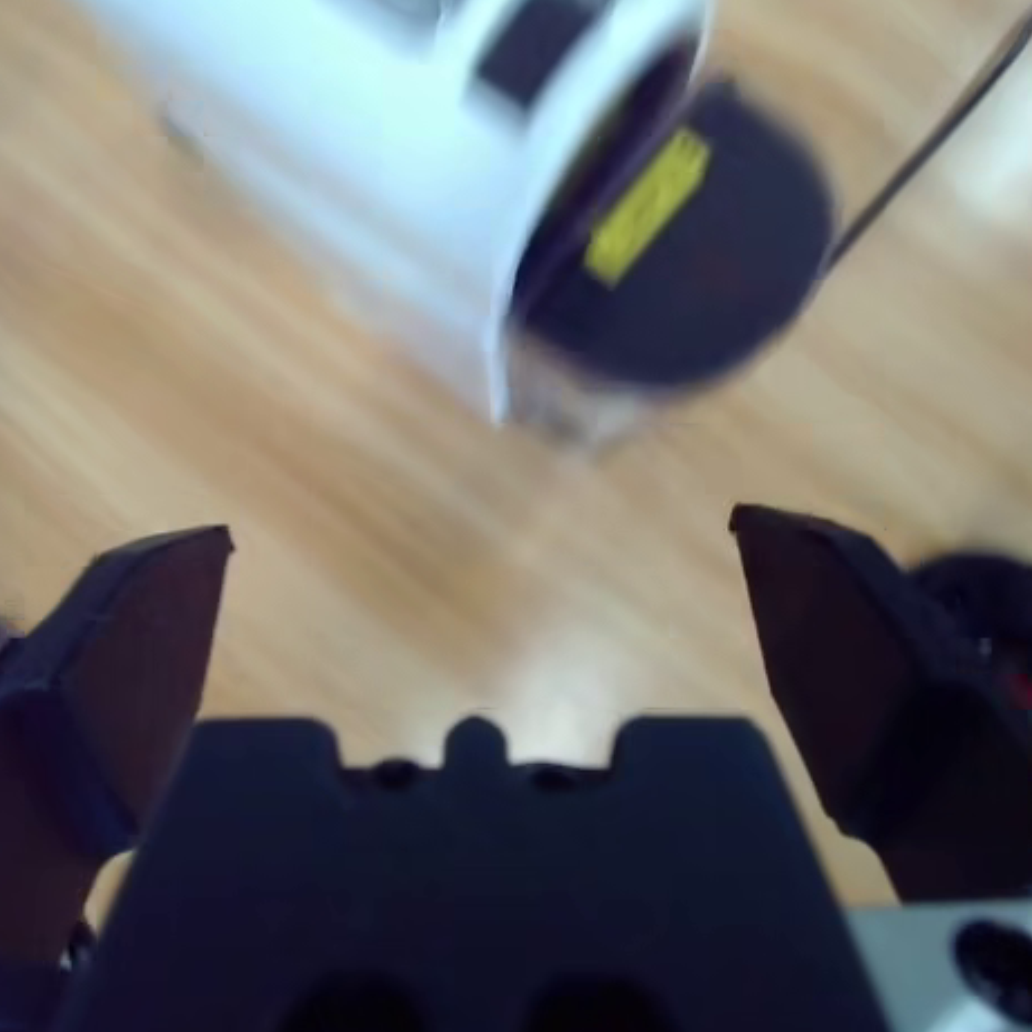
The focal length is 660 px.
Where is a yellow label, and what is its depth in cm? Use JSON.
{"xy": [645, 204], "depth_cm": 20.5}
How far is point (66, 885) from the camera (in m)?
0.08
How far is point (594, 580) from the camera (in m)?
0.37
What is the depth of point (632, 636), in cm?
37.1
